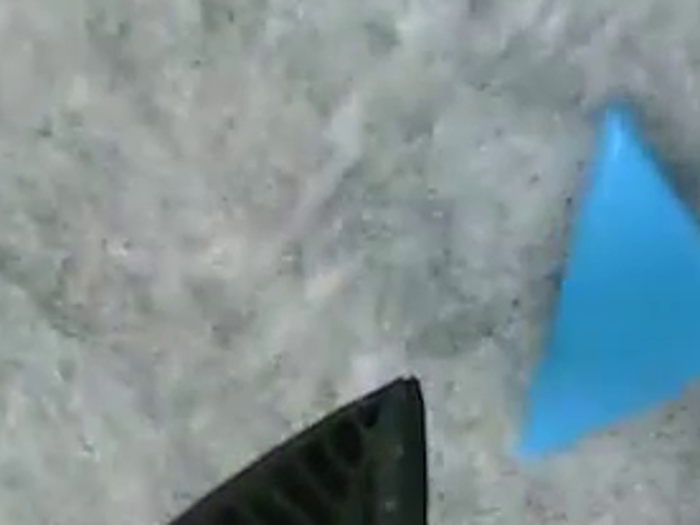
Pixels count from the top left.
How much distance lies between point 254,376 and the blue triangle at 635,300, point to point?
~5.0cm
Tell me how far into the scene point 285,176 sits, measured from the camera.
~13.6cm
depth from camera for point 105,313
~14.9cm
